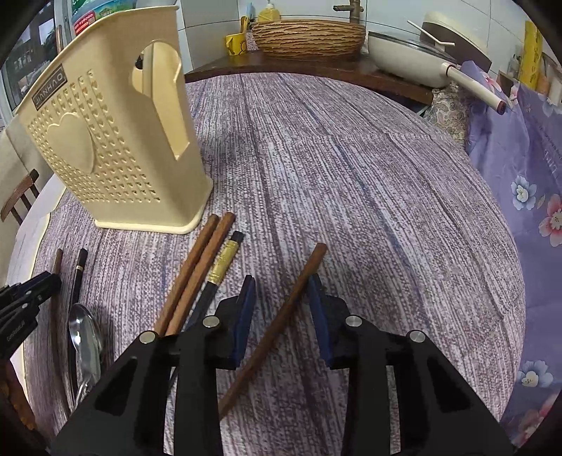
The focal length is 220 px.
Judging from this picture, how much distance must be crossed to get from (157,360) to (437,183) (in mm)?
258

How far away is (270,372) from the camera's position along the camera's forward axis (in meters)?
0.099

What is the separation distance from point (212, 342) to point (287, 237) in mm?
93

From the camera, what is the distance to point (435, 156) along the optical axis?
0.208m

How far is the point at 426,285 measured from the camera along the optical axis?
12.1 cm

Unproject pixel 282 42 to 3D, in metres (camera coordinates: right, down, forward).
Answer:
(0.002, -0.525, 0.452)

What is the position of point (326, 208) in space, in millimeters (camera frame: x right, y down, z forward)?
(34, -14, 165)

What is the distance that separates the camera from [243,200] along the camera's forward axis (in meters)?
0.172

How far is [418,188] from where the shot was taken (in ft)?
0.573

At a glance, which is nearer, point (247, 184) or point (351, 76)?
point (247, 184)

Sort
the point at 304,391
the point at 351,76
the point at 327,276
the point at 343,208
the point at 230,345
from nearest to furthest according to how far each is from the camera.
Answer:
the point at 230,345, the point at 304,391, the point at 327,276, the point at 343,208, the point at 351,76

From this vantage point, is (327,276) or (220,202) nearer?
(327,276)

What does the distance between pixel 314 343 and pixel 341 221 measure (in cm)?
8.8

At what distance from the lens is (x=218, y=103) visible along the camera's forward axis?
0.306 metres

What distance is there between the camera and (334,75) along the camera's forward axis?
458 millimetres

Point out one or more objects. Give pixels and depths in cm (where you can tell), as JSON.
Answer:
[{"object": "gold-patterned band", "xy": [220, 270]}, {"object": "purple-and-white streaked woven cloth", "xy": [351, 168], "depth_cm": 19.2}, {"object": "single brown wooden chopstick", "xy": [299, 284], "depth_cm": 12.7}]

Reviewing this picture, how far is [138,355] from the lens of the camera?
53 millimetres

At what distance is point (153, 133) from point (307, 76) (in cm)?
41.5
